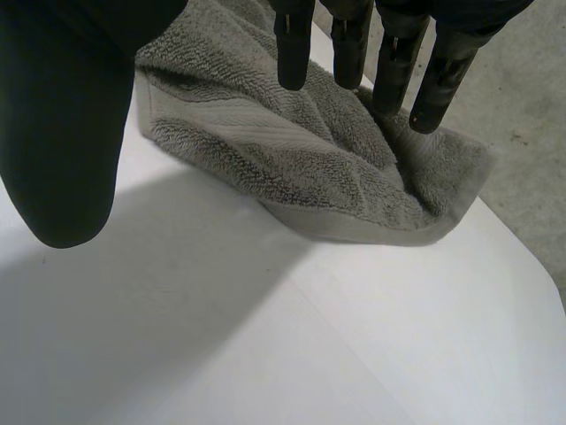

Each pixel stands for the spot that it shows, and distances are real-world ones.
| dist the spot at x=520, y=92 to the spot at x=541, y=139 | 8.6 cm |
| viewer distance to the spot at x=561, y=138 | 55.0 cm |
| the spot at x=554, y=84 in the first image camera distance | 53.2 cm |
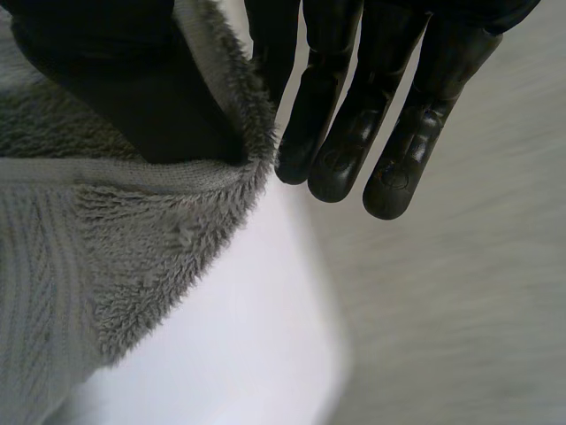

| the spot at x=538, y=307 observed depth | 52.3 cm |
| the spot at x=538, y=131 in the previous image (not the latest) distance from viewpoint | 56.2 cm |
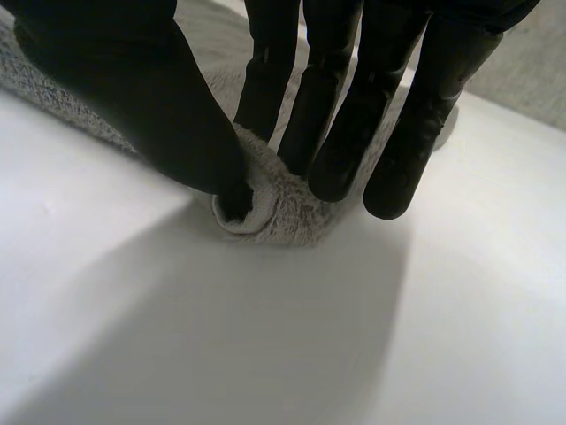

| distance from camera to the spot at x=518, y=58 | 55.3 cm |
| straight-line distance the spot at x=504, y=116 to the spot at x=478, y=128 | 10.5 cm |
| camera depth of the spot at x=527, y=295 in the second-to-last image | 52.8 cm |
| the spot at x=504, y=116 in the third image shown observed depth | 54.0 cm |
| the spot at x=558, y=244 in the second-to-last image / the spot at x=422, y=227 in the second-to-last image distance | 18.6 cm |
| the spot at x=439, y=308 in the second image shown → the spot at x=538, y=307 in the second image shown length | 14.0 cm |
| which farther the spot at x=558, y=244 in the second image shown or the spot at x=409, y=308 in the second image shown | the spot at x=409, y=308 in the second image shown |
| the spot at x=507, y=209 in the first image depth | 62.0 cm |
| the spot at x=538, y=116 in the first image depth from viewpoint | 55.5 cm |
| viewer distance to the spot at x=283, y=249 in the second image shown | 58.9 cm |
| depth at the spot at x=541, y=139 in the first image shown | 56.4 cm |
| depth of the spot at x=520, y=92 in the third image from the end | 55.6 cm |
